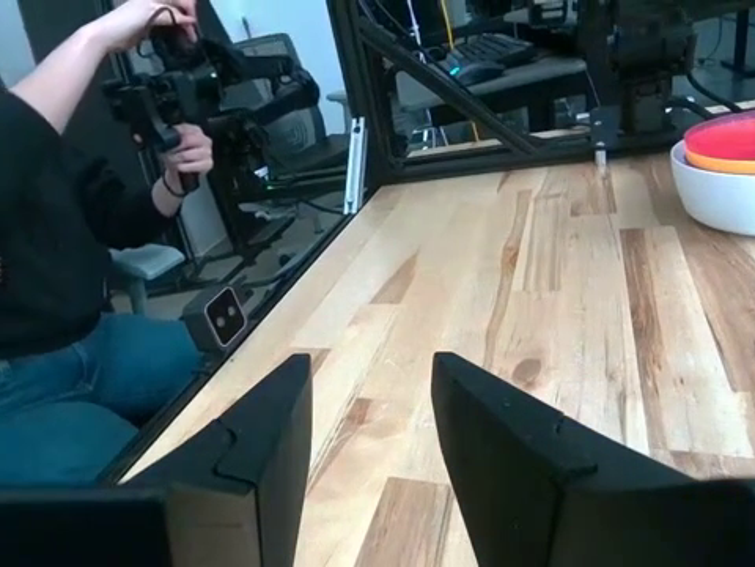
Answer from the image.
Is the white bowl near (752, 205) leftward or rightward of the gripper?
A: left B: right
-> B
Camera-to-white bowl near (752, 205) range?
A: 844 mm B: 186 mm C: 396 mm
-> C
